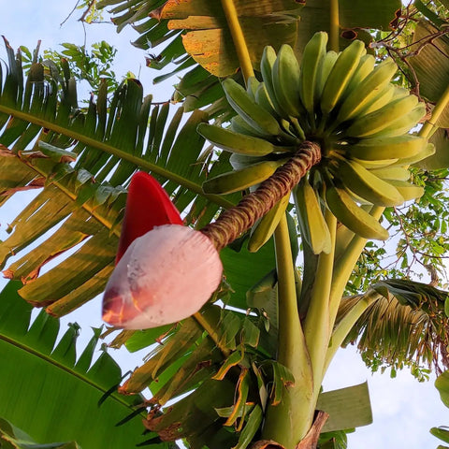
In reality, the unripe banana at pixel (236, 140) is 0.1 ft wide.
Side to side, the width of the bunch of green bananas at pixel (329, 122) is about 1.3 ft.
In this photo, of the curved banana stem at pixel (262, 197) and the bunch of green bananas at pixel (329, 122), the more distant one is the bunch of green bananas.
